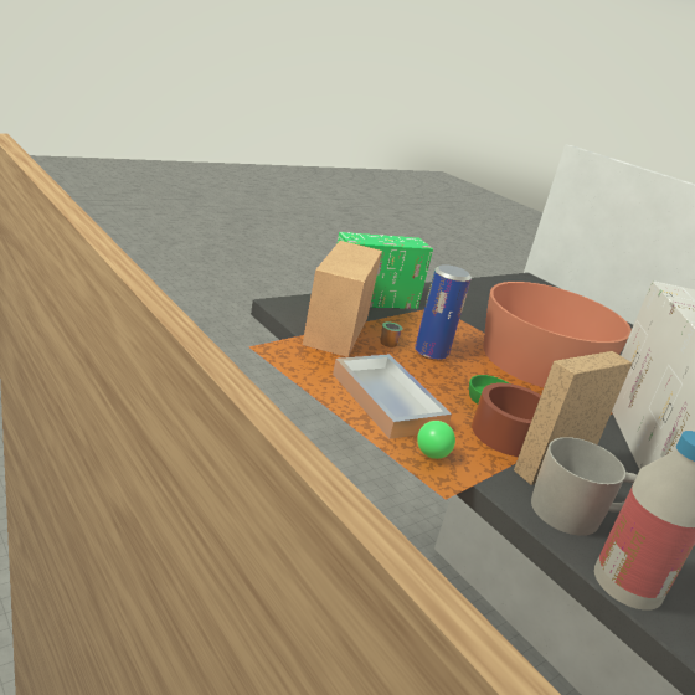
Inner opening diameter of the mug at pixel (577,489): 7.6 cm
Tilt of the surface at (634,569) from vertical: 0 deg
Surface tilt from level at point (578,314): 82 deg
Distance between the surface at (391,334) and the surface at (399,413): 19.8 cm
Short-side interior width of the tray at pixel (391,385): 6.9 cm
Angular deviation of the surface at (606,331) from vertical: 8 deg
